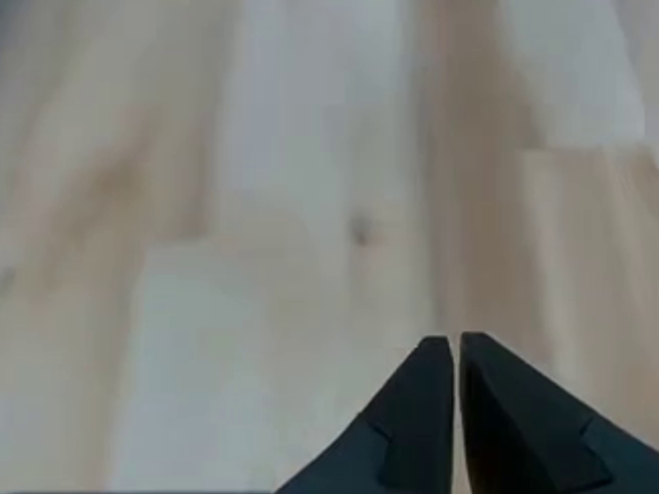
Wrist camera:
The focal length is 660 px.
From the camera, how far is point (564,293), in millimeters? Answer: 196 millimeters.
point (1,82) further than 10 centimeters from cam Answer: Yes.
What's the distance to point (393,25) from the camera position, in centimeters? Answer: 26.0 centimeters.
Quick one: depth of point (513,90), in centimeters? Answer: 23.7 centimeters.
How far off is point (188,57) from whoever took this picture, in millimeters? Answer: 267 millimeters.
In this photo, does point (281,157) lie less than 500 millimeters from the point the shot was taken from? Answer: Yes.
